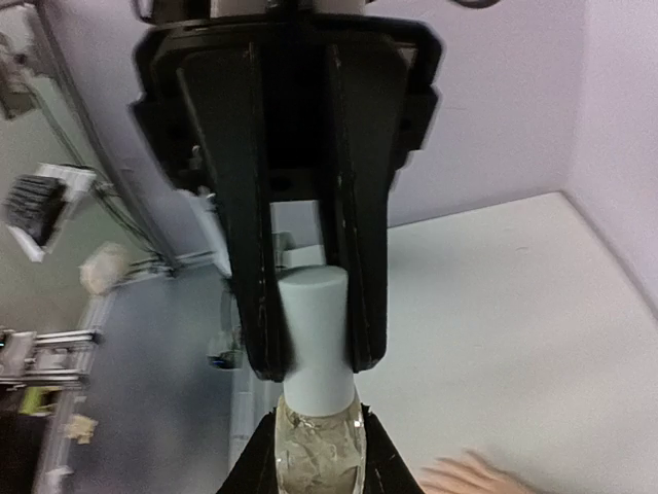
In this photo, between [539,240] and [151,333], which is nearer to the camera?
[539,240]

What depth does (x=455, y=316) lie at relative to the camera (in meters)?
0.605

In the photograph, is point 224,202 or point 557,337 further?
point 557,337

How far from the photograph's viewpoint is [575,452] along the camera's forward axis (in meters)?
0.369

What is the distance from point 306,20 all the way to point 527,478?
56.7cm

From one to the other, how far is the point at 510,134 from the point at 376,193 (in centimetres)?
76.3

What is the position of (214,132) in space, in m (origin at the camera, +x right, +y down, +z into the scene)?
(-0.023, -0.025, 0.071)

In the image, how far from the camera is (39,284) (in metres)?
1.379

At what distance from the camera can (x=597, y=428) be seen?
0.379m

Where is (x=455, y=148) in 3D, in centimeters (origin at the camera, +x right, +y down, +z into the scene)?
(28.7, -21.1, 70.0)

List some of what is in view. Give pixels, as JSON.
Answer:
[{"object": "small clear bottle", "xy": [321, 446]}]

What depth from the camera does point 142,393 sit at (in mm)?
617

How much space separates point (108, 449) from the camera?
529 millimetres

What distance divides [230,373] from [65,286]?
51.89 inches

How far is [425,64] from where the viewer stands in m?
0.102

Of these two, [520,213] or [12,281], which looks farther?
[12,281]

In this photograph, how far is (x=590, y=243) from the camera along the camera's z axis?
0.636 meters

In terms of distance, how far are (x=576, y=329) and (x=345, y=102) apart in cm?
65.2
